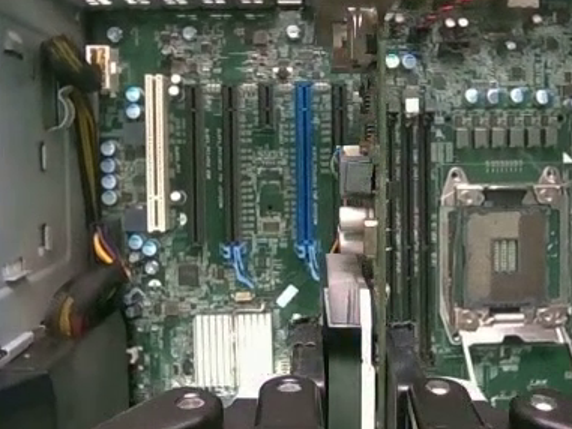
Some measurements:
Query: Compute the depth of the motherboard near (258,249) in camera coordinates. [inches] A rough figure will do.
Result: That's 13 in.
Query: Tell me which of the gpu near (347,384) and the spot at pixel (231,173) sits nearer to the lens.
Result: The gpu near (347,384) is the nearer one.
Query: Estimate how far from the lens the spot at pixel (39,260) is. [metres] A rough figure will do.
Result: The depth is 0.28 m.
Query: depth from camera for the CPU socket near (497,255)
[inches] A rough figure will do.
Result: The CPU socket near (497,255) sits about 13 in away.
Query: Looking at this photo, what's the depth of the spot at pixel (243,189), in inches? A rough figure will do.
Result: 13 in or so.
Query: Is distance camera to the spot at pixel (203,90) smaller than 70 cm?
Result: Yep.
